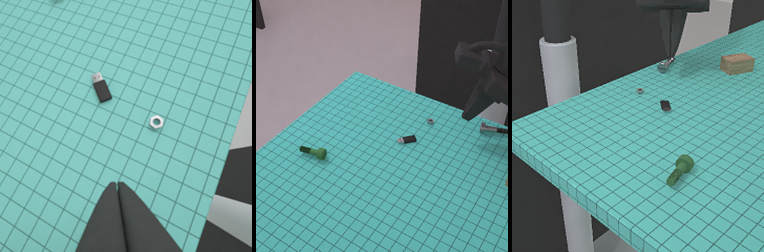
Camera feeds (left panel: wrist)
[INFO] the nut approach depth from the jaw tips (centimeters): 7.0
[INFO] the plug relative offset (hand frame) (centimeters; positive means right and down and forward): [-1.2, -7.4, +9.1]
[INFO] Camera frame vertical offset sign from the gripper axis for the nut: up
[INFO] lateral correction for the nut: right
